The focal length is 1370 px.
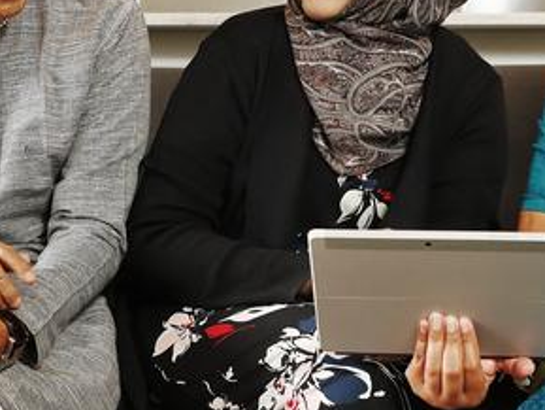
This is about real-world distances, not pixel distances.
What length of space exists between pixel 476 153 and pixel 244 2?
139 inches

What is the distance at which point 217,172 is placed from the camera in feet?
5.93

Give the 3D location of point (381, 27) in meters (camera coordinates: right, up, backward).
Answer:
(0.15, 0.24, -1.84)

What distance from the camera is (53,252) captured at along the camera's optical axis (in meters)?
1.68

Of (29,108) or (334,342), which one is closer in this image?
(334,342)

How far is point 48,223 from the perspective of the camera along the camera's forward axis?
181cm

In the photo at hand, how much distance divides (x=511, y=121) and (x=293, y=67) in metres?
0.46

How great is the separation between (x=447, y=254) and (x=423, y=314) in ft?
0.37

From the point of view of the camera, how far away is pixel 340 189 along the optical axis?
181cm

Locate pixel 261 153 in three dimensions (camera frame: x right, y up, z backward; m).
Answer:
(-0.01, 0.07, -1.80)

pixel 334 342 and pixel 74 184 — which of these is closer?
pixel 334 342

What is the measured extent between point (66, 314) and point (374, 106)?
48 cm

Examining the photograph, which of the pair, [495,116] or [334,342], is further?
[495,116]

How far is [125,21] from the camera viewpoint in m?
1.82

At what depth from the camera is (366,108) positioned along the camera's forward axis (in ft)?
5.92

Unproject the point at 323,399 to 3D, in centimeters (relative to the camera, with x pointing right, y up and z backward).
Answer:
(5, -21, -147)

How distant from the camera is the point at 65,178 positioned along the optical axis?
69.4 inches

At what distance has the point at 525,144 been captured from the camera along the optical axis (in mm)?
2125

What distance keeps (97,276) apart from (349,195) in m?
0.35

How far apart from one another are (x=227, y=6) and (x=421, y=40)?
3467mm

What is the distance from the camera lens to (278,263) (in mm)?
1668
